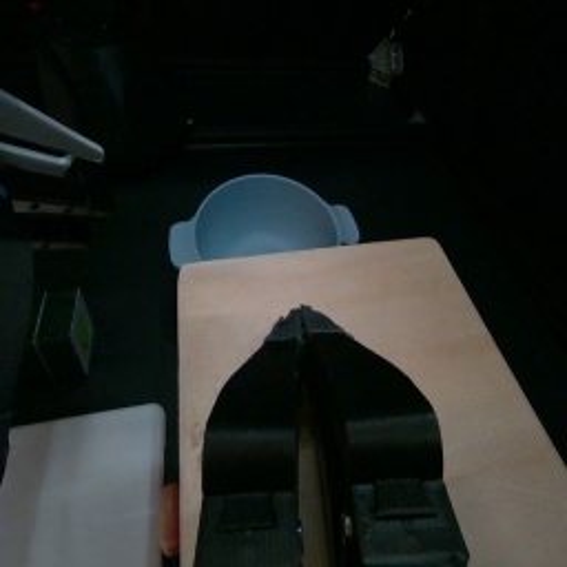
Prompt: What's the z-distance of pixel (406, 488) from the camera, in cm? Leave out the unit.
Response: 7.1

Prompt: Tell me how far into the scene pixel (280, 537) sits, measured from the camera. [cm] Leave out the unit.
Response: 6.7

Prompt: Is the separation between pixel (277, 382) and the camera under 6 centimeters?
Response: No.

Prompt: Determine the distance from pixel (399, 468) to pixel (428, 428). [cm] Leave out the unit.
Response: 0.9

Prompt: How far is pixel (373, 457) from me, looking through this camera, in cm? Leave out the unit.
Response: 7.1

